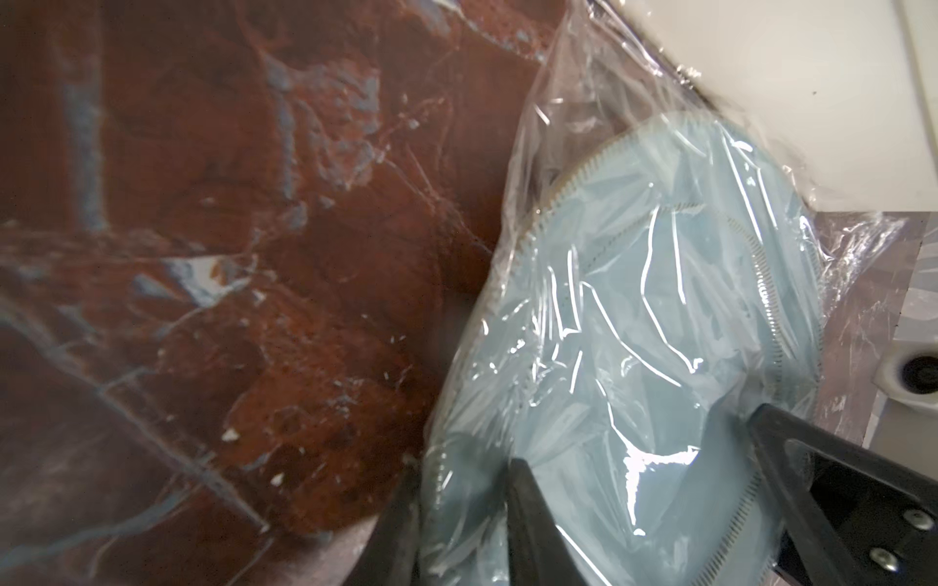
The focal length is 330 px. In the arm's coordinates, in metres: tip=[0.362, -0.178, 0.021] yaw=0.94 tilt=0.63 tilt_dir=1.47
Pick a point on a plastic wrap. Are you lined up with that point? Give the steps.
Plastic wrap: pixel (666, 285)
Where the gripper would land if lowered straight down: (467, 477)
Gap right in the picture ≈ 0.072 m
Gap up in the picture ≈ 0.047 m
Picture right, in the arm's axes = (cos(yaw), sin(yaw)) = (cos(0.94), sin(0.94)) = (0.590, 0.808)
Picture up, in the arm's axes = (-sin(yaw), cos(yaw)) = (-0.808, 0.590)
Move = gap right × picture right + gap up × picture up = 0.072 × (0.590, 0.808) + 0.047 × (-0.808, 0.590) = (0.005, 0.086) m
Target = tip + move = (0.362, -0.178) + (0.005, 0.086) = (0.367, -0.092) m
Distance to move = √(0.005² + 0.086²) = 0.086 m
Lined up (within 0.02 m)? 0.086 ≥ 0.02, so no
